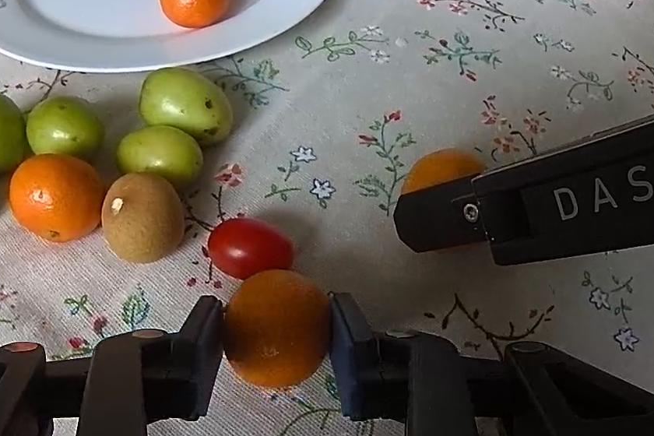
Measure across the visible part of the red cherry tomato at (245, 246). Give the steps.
Actual size ≈ 2.5 cm
Edges: (209, 255), (286, 238)
Apparent size = √((286 - 209)² + (255 - 238)²) = 79 px
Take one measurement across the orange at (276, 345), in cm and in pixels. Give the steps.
Actual size ≈ 3.0 cm
Edges: (276, 270), (276, 388)
Apparent size = 388 - 270 = 118 px
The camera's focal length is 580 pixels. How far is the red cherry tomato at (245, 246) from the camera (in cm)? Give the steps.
Depth = focal length · actual size / apparent size = 580 · 2.5 / 79 = 18.4 cm
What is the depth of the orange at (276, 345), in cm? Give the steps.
Depth = focal length · actual size / apparent size = 580 · 3.0 / 118 = 14.7 cm
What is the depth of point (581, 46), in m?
0.286
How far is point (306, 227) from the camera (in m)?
0.202
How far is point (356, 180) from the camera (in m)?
0.217
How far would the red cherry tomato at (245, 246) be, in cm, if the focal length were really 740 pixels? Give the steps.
Depth = focal length · actual size / apparent size = 740 · 2.5 / 79 = 23.4 cm
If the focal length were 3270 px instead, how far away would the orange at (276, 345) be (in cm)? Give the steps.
Depth = focal length · actual size / apparent size = 3270 · 3.0 / 118 = 83.1 cm
